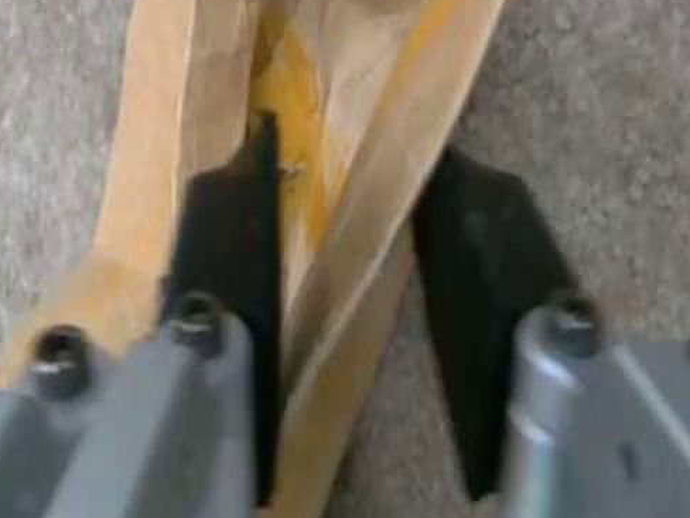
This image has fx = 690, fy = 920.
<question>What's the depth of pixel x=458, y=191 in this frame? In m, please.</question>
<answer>0.111 m</answer>
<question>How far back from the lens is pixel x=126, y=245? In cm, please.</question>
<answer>17.9 cm</answer>
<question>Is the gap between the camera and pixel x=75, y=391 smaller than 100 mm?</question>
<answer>yep</answer>
